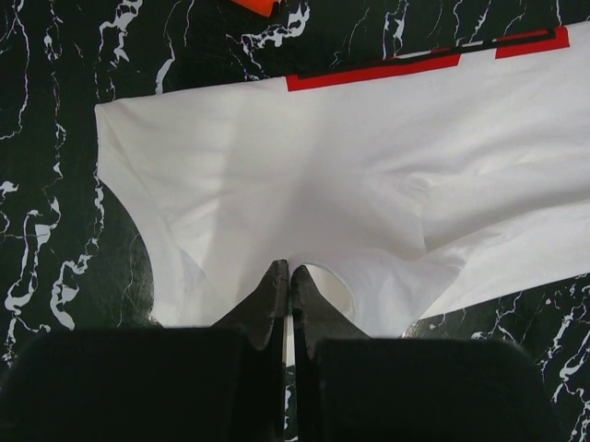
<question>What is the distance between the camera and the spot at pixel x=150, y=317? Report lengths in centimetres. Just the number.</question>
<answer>35.5</answer>
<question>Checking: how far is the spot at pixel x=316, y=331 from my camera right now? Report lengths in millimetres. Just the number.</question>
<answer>79</answer>
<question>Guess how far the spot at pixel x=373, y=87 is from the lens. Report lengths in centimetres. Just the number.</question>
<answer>31.9</answer>
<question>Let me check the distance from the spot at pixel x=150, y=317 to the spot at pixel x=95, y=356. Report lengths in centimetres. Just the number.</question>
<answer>35.6</answer>
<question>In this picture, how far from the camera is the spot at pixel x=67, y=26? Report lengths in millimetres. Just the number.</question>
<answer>291</answer>
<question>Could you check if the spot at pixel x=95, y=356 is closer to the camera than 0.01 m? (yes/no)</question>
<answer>No.</answer>
